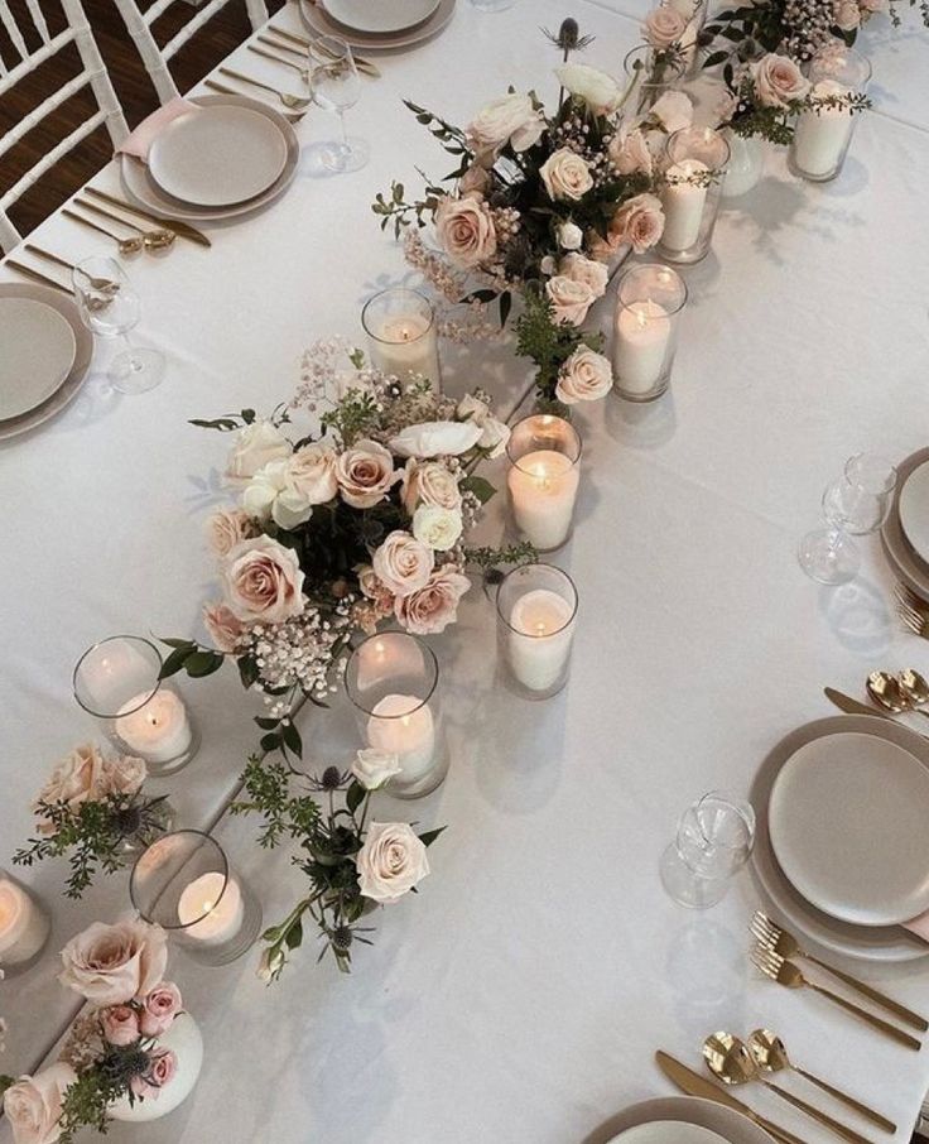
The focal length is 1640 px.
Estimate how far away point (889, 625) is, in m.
1.782
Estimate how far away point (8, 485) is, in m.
1.912
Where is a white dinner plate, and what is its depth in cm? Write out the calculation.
Position in the image: (217, 155)
Edges: (148, 166), (285, 147)
Span in the image = √((285 - 148)² + (166 - 147)²) = 138 px
Real span ≈ 18.2 cm
Distance from the camera = focal length · real span / span in the image = 1640 · 18.2 / 138 = 216.3 cm
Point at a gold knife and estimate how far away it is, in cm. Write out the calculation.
Position in the image: (165, 222)
Edges: (83, 188), (212, 244)
Span in the image = √((212 - 83)² + (244 - 188)²) = 141 px
Real span ≈ 18.0 cm
Distance from the camera = focal length · real span / span in the image = 1640 · 18.0 / 141 = 209.4 cm
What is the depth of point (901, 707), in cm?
172.7
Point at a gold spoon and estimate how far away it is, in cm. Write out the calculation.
Position in the image: (780, 1062)
Edges: (749, 1038), (895, 1130)
Span in the image = √((895 - 749)² + (1130 - 1038)²) = 173 px
Real span ≈ 16.5 cm
Distance from the camera = focal length · real span / span in the image = 1640 · 16.5 / 173 = 156.4 cm
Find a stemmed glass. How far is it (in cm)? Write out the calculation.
Position in the image: (116, 321)
Edges: (87, 258), (145, 390)
Span in the image = √((145 - 87)² + (390 - 258)²) = 144 px
Real span ≈ 16.9 cm
Distance from the camera = focal length · real span / span in the image = 1640 · 16.9 / 144 = 192.5 cm
